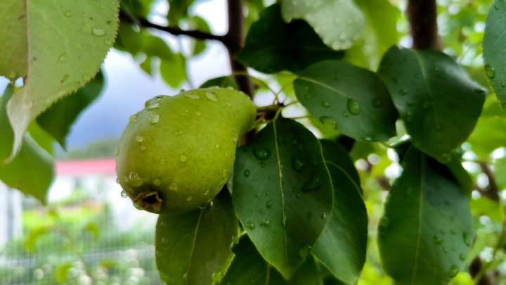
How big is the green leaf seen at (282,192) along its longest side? around 6.9 cm
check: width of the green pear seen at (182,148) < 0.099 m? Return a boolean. true
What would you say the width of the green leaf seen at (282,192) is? around 4.3 cm
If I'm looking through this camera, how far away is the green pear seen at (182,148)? around 23.2 cm
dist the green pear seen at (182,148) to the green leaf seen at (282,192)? around 5.1 cm
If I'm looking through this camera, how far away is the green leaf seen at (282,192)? around 25.5 cm
